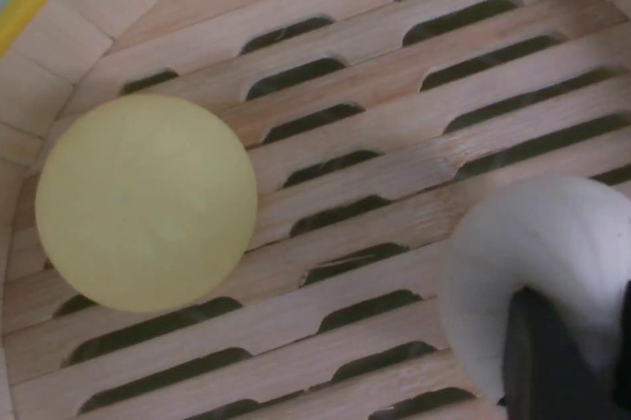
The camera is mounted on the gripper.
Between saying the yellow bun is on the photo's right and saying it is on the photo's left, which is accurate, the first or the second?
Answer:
the second
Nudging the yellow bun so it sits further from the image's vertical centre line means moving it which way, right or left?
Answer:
left
